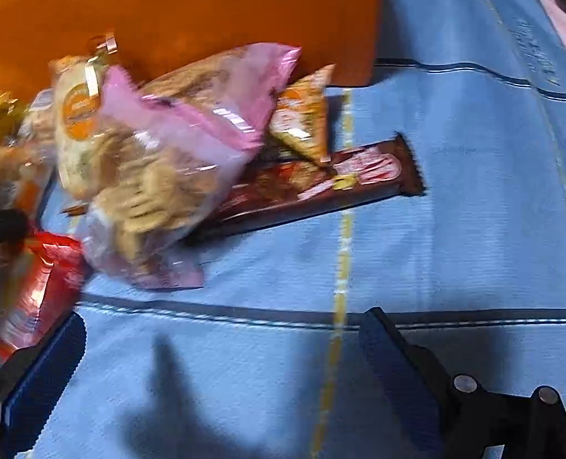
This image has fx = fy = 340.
As far as I can tell, the surface at (341,138) is 18 centimeters from the camera.
The camera sees the surface at (145,207) at a depth of 13 centimeters.
The depth of the surface at (53,34) is 14 centimeters.
Measured from the camera, the surface at (8,161) is 16 centimeters away.
Straight-line distance, the surface at (126,47) to the surface at (145,207): 11 centimeters.
The surface at (105,447) is at a depth of 13 centimeters.
The surface at (38,127) sits 18 centimeters from the camera.
